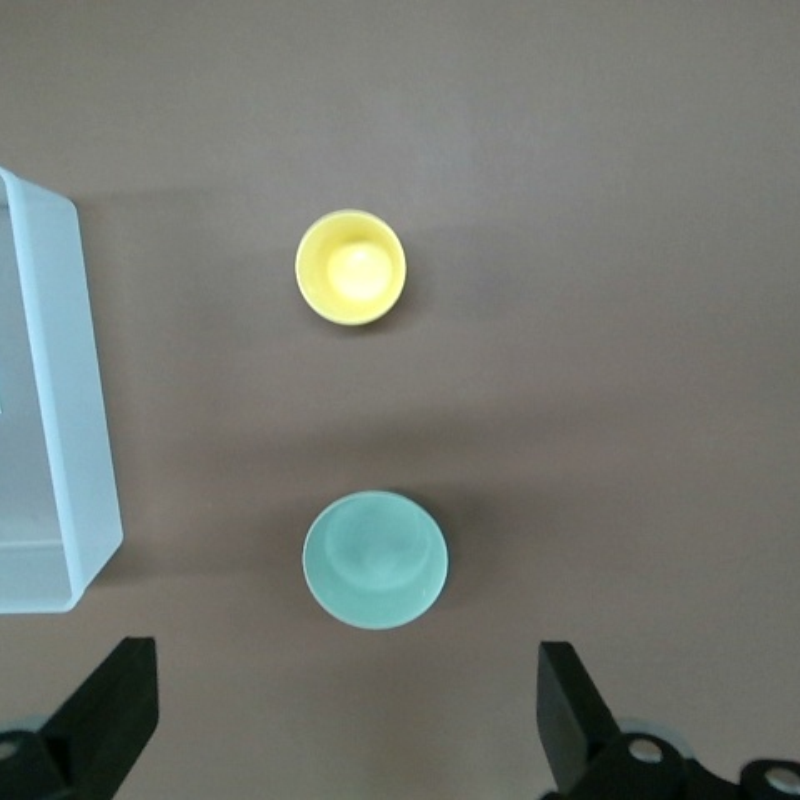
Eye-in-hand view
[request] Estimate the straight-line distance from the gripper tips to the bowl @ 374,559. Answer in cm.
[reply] 42.3
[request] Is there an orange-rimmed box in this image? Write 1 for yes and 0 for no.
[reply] 0
